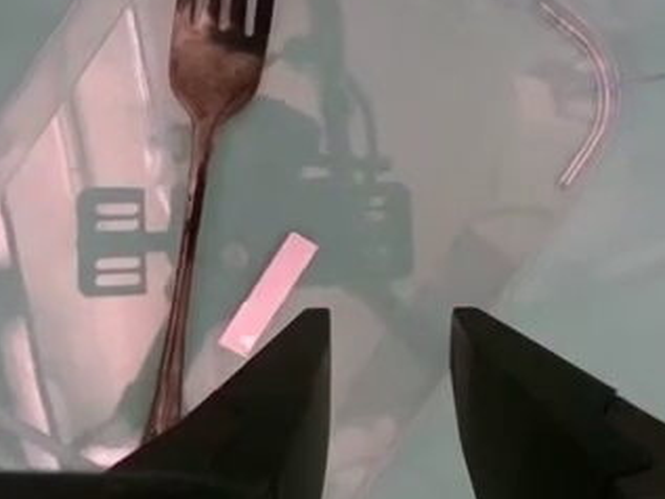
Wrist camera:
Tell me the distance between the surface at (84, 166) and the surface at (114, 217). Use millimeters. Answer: Approx. 17 mm.
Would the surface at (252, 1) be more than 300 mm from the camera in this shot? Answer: No.
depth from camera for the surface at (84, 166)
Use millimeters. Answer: Approx. 194 mm.
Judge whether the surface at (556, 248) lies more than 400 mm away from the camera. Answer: No.
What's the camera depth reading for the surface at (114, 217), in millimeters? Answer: Approx. 198 mm.
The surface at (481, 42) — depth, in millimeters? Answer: Approx. 207 mm.
